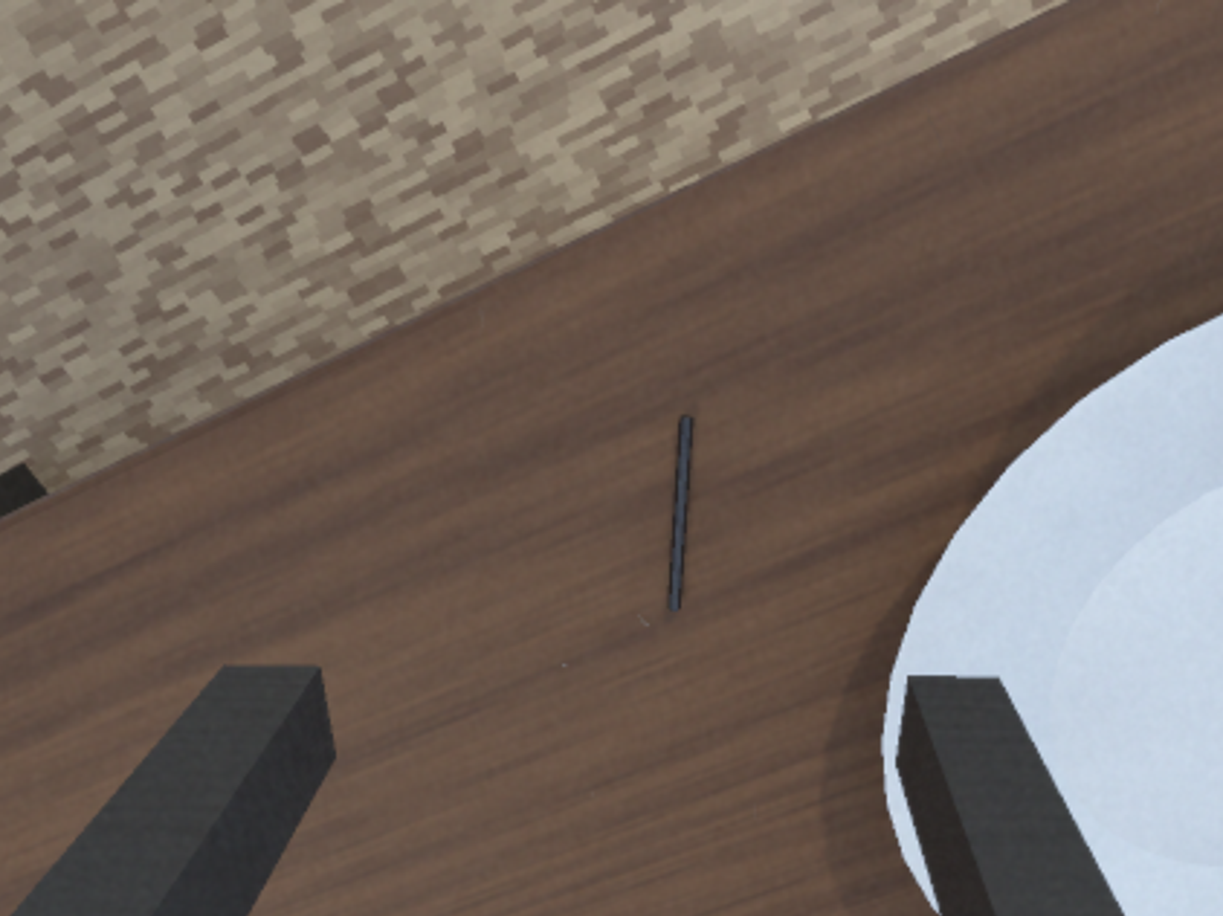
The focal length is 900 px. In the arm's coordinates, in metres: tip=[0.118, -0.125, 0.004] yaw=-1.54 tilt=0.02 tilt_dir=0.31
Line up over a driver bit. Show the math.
Driver bit: pixel (679, 511)
Going straight down, the gripper lands at: (653, 469)
Error right in the picture ≈ 0.007 m
Error up in the picture ≈ -0.010 m
Picture right, in the arm's axes = (cos(yaw), sin(yaw)) = (cos(-1.54), sin(-1.54)) = (0.031, -1.000)
Picture up, in the arm's axes = (-sin(yaw), cos(yaw)) = (1.000, 0.031)
Move = error right × picture right + error up × picture up = 0.007 × (0.031, -1.000) + (-0.010) × (1.000, 0.031) = (-0.010, -0.007) m
Goal = tip + move = (0.118, -0.125) + (-0.010, -0.007) = (0.108, -0.132) m
Length of the move = √((-0.010)² + (-0.007)²) = 0.012 m
Lined up to begin with (within 0.02 m)? 0.012 < 0.02, so yes
